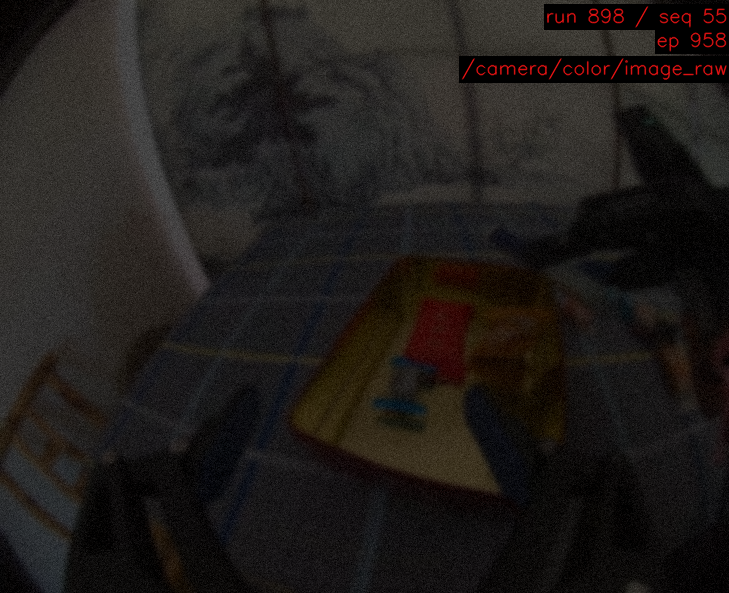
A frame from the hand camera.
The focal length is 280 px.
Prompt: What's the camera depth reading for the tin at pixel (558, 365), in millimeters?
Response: approx. 169 millimetres

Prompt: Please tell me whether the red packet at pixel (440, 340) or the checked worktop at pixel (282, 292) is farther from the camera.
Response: the checked worktop

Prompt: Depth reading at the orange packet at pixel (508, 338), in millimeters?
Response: approx. 215 millimetres

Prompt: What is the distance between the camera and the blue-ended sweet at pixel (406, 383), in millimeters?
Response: approx. 209 millimetres

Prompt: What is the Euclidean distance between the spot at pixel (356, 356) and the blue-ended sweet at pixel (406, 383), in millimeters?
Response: approx. 63 millimetres

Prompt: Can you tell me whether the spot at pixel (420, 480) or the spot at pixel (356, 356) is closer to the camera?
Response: the spot at pixel (420, 480)

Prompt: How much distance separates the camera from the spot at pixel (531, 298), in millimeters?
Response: approx. 273 millimetres

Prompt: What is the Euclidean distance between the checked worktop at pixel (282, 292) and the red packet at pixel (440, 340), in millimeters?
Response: approx. 244 millimetres

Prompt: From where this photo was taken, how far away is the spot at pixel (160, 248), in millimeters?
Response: approx. 813 millimetres

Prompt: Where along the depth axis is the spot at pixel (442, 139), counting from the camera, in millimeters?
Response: approx. 630 millimetres

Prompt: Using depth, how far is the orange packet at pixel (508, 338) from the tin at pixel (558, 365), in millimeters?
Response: approx. 54 millimetres

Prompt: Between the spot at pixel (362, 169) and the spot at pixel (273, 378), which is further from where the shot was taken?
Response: the spot at pixel (362, 169)

